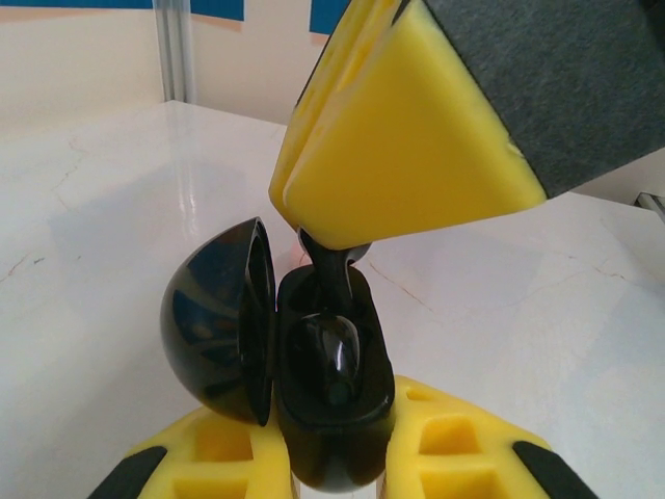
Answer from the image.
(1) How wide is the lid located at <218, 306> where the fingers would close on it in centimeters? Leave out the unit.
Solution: 2.2
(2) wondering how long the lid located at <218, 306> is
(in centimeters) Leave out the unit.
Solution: 3.5
